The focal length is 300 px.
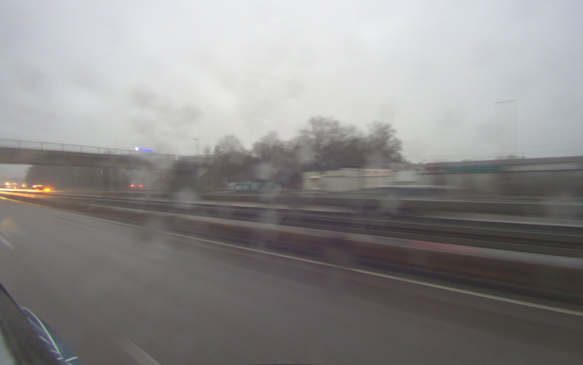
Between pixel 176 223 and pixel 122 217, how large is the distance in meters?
4.45

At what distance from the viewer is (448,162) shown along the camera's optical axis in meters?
27.6

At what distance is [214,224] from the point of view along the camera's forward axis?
1103 cm

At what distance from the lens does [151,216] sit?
46.2 ft

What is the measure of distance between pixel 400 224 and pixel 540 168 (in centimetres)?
3080

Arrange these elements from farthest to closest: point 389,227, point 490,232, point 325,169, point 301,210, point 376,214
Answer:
point 325,169
point 301,210
point 376,214
point 389,227
point 490,232

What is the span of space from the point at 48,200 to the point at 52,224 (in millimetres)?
19766

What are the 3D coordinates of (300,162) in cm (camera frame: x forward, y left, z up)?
(5289, -229, 314)

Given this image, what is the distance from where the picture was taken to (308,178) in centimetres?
4454

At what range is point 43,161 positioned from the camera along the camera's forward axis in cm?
4452

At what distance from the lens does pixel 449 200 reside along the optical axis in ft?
17.7

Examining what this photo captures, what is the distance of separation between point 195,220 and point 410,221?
923cm

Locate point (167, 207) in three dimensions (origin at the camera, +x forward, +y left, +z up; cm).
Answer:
(1176, 465, -99)

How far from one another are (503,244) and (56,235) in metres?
11.4

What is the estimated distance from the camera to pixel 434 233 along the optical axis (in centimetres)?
534

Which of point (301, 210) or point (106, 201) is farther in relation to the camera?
point (106, 201)

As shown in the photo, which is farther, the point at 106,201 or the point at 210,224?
the point at 106,201

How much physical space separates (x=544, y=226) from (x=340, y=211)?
3.64 meters

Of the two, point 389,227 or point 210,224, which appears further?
point 210,224

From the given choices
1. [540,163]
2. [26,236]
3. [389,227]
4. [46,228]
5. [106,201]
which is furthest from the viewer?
[540,163]

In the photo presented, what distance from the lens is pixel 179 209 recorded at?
11071 millimetres

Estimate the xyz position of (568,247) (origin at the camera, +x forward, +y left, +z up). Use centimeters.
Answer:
(417, -387, -88)

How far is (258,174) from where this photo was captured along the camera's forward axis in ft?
156
